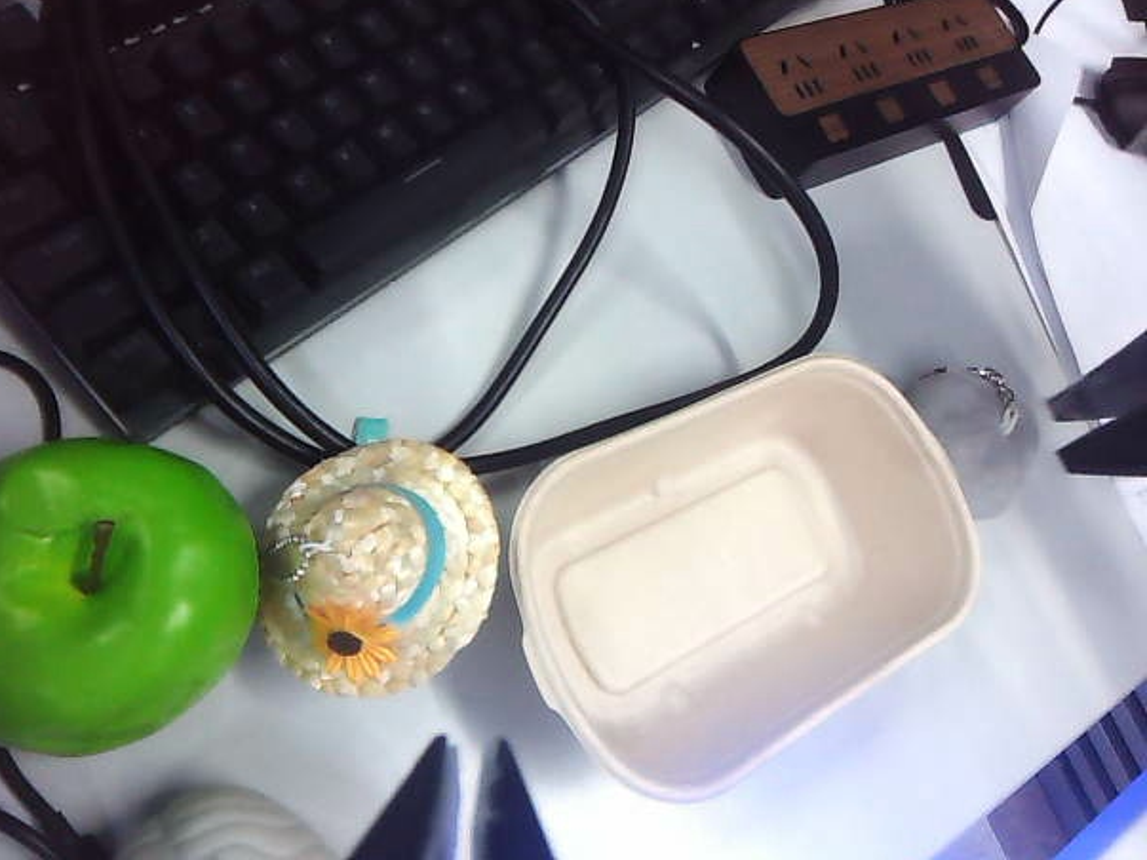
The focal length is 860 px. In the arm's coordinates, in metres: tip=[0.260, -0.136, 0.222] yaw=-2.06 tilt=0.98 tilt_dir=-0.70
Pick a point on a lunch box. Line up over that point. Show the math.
Lunch box: at (691, 585)
Going straight down, the gripper lands at: (321, 785)
Offset right in the picture ~ 0.130 m
Offset up in the picture ~ 0.075 m
Picture right, in the arm's axes = (cos(yaw), sin(yaw)) = (cos(-2.06), sin(-2.06)) = (-0.470, -0.883)
Picture up, in the arm's axes = (-sin(yaw), cos(yaw)) = (0.883, -0.470)
Move = offset right * picture right + offset up * picture up = 0.130 * (-0.470, -0.883) + 0.075 * (0.883, -0.470) = (0.005, -0.150) m
New position = tip + move = (0.260, -0.136) + (0.005, -0.150) = (0.265, -0.286) m
Length of the move = sqrt(0.005**2 + (-0.150)**2) = 0.150 m
Lined up to begin with (within 0.02 m)? 0.150 >= 0.02, so no
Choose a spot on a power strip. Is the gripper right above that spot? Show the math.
Power strip: at (872, 61)
Going straight down, the gripper lands at: (321, 785)
Offset right in the picture ~ 0.222 m
Offset up in the picture ~ 0.341 m
Picture right, in the arm's axes = (cos(yaw), sin(yaw)) = (cos(-2.06), sin(-2.06)) = (-0.470, -0.883)
Picture up, in the arm's axes = (-sin(yaw), cos(yaw)) = (0.883, -0.470)
Move = offset right * picture right + offset up * picture up = 0.222 * (-0.470, -0.883) + 0.341 * (0.883, -0.470) = (0.197, -0.356) m
New position = tip + move = (0.260, -0.136) + (0.197, -0.356) = (0.457, -0.492) m
Length of the move = sqrt(0.197**2 + (-0.356)**2) = 0.407 m
Lined up (within 0.02 m)? 0.407 >= 0.02, so no
